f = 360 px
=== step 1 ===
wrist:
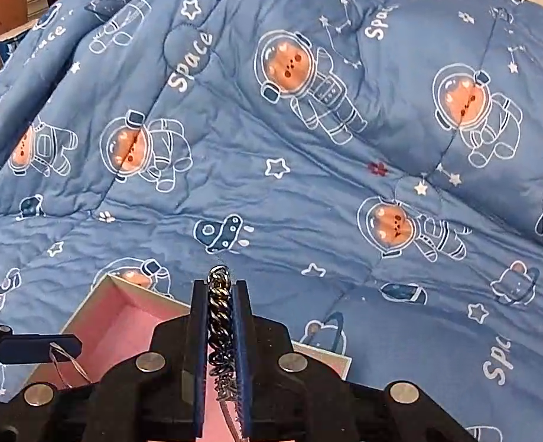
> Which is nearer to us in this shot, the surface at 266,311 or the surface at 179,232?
the surface at 266,311
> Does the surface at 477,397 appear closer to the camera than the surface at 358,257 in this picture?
yes
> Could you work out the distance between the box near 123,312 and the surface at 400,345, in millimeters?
roughly 233 mm
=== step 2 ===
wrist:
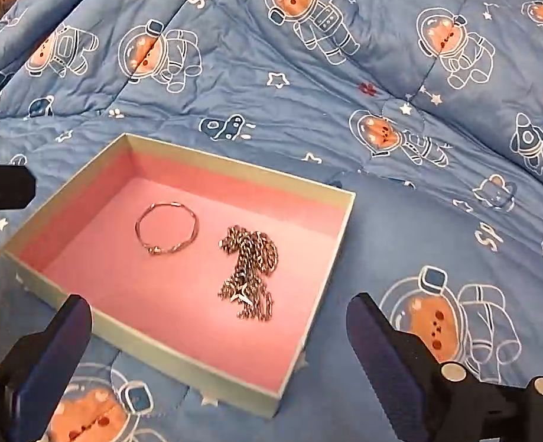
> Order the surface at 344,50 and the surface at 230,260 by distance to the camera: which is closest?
the surface at 230,260
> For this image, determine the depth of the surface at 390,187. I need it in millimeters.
roughly 300 mm
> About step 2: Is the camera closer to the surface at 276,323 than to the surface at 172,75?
yes
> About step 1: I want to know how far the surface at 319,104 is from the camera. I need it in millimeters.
roughly 366 mm
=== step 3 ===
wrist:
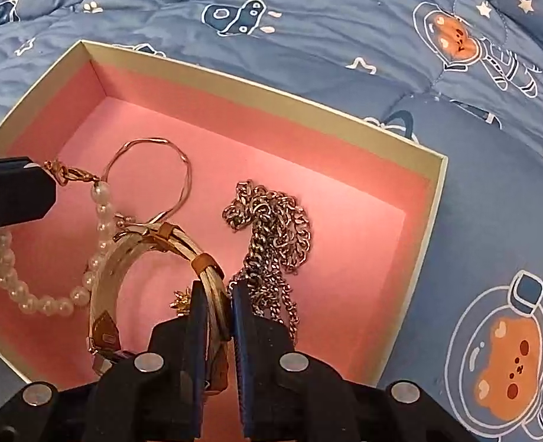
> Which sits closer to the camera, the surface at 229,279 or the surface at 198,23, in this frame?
the surface at 229,279
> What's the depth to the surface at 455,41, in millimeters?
roughly 237 mm
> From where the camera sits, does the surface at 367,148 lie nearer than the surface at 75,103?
yes
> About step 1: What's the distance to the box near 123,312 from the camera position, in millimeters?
roughly 297 mm
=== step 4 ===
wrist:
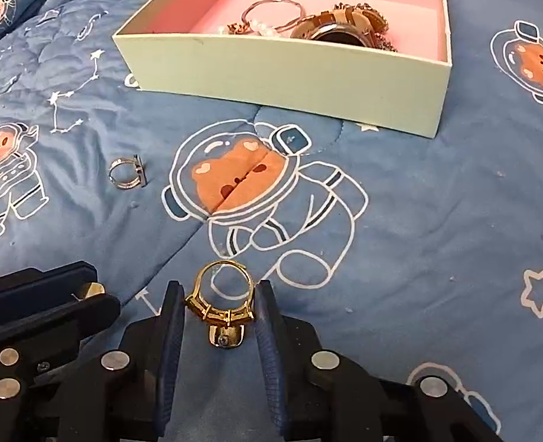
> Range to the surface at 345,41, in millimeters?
roughly 180 mm
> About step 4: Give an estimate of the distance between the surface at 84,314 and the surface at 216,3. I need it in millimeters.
roughly 287 mm
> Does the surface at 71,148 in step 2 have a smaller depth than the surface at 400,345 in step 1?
no
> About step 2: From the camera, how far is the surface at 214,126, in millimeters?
roughly 389 mm
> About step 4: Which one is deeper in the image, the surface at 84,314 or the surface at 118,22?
the surface at 118,22
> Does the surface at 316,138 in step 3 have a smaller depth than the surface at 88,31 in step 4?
yes
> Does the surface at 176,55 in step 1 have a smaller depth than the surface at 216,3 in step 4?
no
